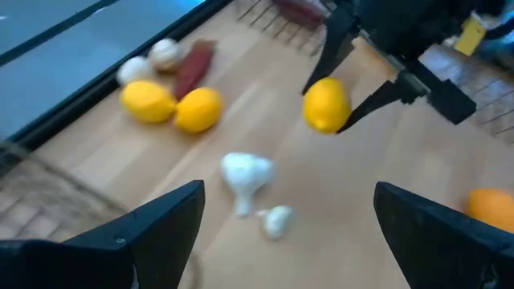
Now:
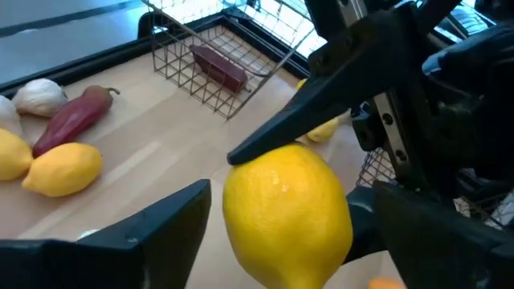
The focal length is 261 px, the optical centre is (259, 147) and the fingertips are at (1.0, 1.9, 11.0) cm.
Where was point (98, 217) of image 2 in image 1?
[228, 146]
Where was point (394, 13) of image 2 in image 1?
out of view
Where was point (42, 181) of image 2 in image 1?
[189, 120]
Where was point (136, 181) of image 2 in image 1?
[248, 115]
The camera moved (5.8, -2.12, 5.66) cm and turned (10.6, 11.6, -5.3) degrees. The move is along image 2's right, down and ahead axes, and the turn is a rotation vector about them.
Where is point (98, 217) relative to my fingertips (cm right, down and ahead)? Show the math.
Same point in image 1: (228, 146)
Lens distortion: small
With the camera's turn undone = (228, 146) rotated by (-10.6, -11.6, 5.3) degrees = (169, 190)
Shift in x = 169 − 98 = 71 px
Pixels from centre = 169 − 259 = -90 px
Depth = (focal length × move right − pixels from centre × move ahead) ÷ shift = (261 × 5.8 − (-90) × 5.66) ÷ 71 = (1513.8 − (-509.4)) ÷ 71 = 2023.2 ÷ 71 = 28.5 cm
Right of the camera ≈ -17.8 cm
Down from the camera ≈ 7.8 cm
Offset = (right, down, depth) − fingertips = (-17.8, 7.8, 28.5) − (1.0, 1.9, 11.0) = (-18.8, 5.9, 17.5) cm
Is that point where the fingertips would close? no
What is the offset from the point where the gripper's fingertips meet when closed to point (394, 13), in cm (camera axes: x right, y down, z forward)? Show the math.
Same point in image 1: out of view, so can't triangulate
Depth ≈ 9.6 cm
Right of the camera = (x − centre x) × depth ÷ focal length = (394 − 259) × 9.6 ÷ 261 = 5.0 cm
Down from the camera = (y − centre y) × depth ÷ focal length = (13 − 147) × 9.6 ÷ 261 = -4.9 cm
Offset = (right, down, depth) − fingertips = (5.0, -4.9, 9.6) − (1.0, 1.9, 11.0) = (4.0, -6.8, -1.4) cm
Is that point where the fingertips would close? no
